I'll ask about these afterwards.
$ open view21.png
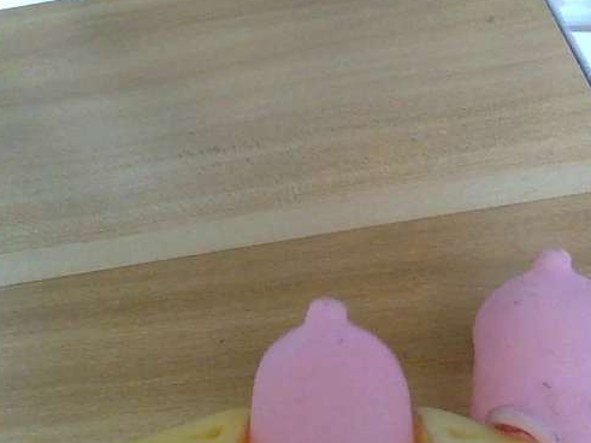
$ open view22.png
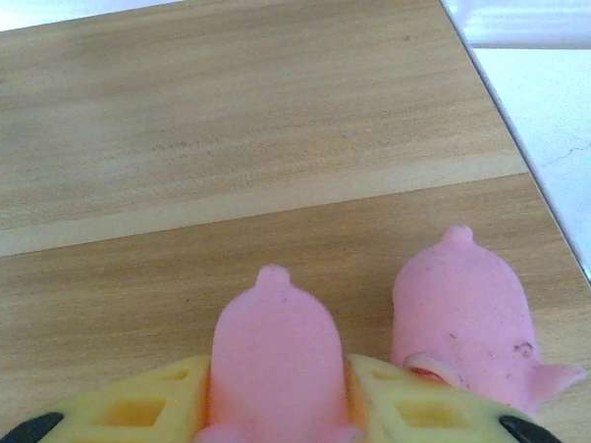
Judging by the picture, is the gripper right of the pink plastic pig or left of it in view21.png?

Left.

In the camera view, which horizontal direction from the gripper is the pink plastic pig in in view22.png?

Right.

